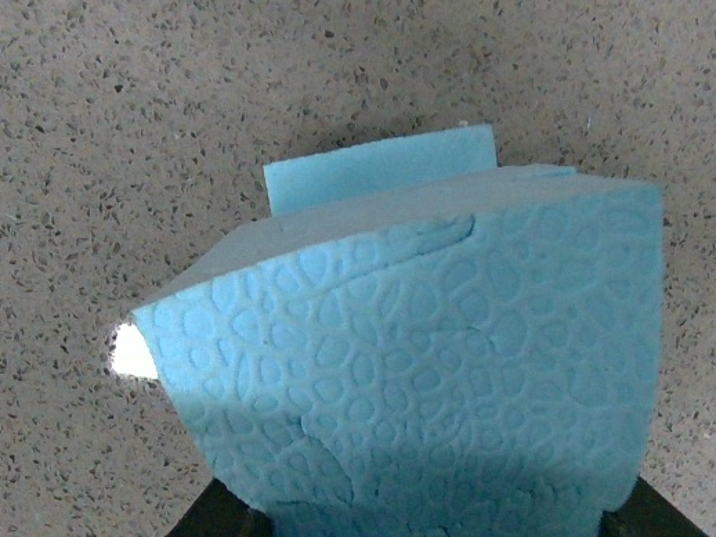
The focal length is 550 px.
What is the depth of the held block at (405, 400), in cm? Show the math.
Physical span ≈ 5.9 cm
Opposite edges: (174, 402), (655, 399)
Span in pixels = √((655 − 174)² + (402 − 399)²) = 481 px
Distance = focal length × physical span / span in pixels = 550 × 5.9 / 481 = 6.7 cm
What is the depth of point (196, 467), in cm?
19.8
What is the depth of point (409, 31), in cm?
18.6
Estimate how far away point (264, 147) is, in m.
0.186
